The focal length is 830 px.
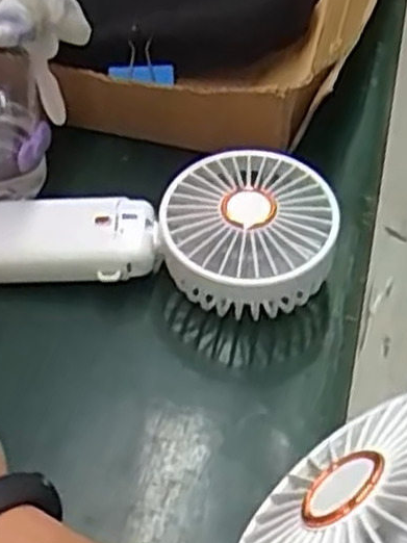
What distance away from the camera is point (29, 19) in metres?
0.358

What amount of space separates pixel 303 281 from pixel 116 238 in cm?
9.5

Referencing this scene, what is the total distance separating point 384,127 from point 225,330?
183 millimetres

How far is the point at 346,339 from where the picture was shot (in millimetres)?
424

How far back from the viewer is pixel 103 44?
0.494 m

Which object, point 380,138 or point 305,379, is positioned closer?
point 305,379

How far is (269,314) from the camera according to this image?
16.71 inches

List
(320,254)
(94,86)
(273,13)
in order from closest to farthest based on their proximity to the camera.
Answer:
(320,254), (94,86), (273,13)

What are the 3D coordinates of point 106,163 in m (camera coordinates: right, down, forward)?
(-0.059, -0.065, 0.497)

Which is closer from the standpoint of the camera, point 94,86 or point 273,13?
point 94,86

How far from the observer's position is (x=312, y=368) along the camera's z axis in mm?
418

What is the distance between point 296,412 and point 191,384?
52mm

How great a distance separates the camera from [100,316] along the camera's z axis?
1.413 feet

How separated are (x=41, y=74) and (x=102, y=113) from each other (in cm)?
6.5

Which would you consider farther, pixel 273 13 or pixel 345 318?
pixel 273 13

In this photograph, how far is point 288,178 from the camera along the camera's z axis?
1.423 ft

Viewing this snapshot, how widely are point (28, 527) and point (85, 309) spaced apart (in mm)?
154

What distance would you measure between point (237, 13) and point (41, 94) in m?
0.158

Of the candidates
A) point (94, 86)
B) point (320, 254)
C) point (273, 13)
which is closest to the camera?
point (320, 254)

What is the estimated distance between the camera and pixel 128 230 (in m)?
0.417

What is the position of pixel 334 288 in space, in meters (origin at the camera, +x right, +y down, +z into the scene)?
(0.069, 0.009, 0.443)

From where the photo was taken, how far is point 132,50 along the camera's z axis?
1.621 feet

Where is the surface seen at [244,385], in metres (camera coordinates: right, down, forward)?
(0.020, 0.056, 0.411)
